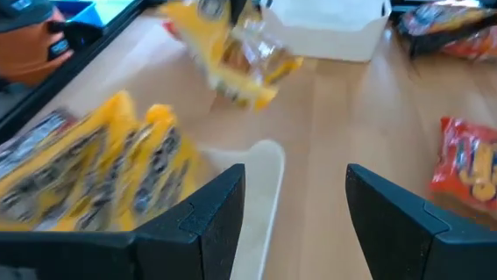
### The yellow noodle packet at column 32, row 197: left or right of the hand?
Left, that's it.

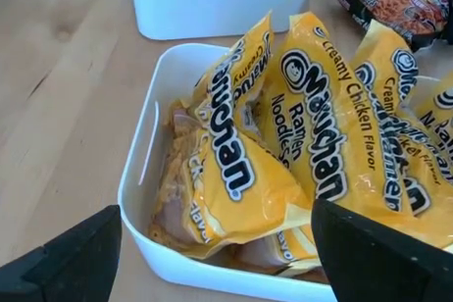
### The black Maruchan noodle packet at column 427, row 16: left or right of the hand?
Right, that's it.

